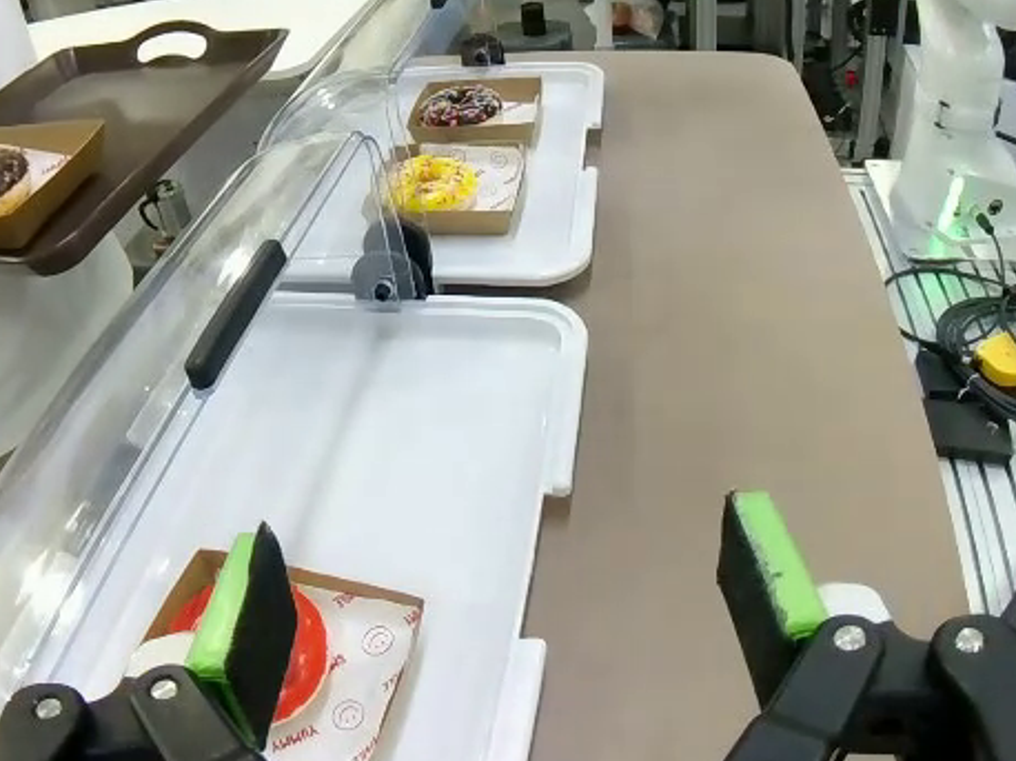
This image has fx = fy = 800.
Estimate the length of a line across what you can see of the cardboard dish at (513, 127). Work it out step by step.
Real size ≈ 14.9 cm
Edge pixels: (411, 110), (540, 110)
Size in the image = 540 - 411 = 129 px
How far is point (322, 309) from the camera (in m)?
0.64
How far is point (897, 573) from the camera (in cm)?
39.8
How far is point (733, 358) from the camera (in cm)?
56.3
